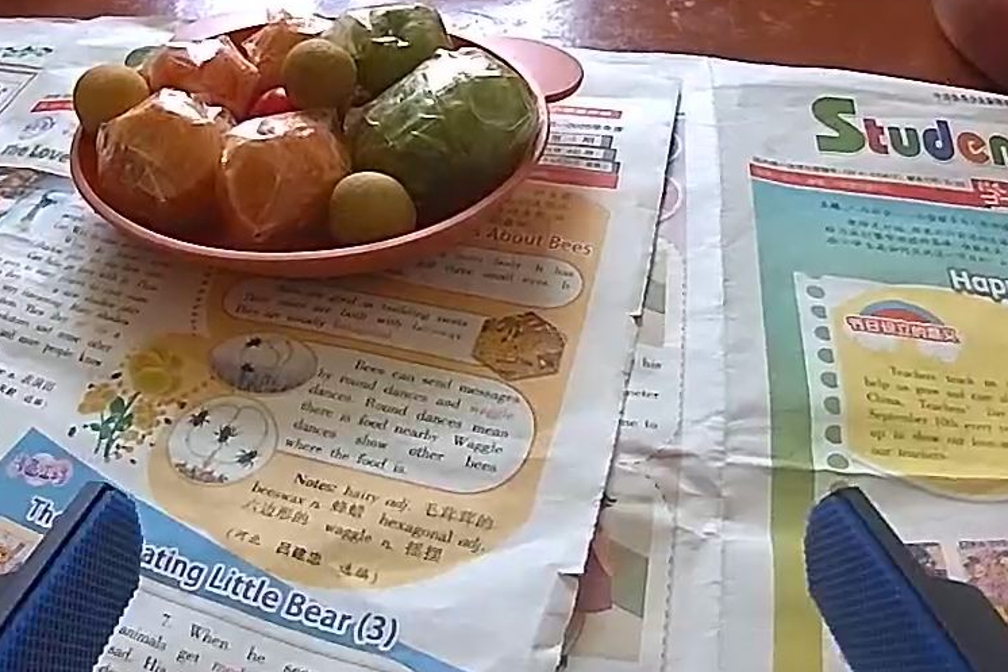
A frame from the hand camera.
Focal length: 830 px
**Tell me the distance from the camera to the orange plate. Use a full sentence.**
Seen from the camera, the orange plate lies at a depth of 20.8 cm.

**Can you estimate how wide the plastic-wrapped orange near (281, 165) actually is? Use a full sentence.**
The true width of the plastic-wrapped orange near (281, 165) is 3.3 cm.

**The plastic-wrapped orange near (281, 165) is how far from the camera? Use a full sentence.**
Relative to the camera, the plastic-wrapped orange near (281, 165) sits at a depth of 21.6 cm.

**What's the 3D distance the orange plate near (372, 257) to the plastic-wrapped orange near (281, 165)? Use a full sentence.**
The orange plate near (372, 257) and the plastic-wrapped orange near (281, 165) are 3.6 cm apart.

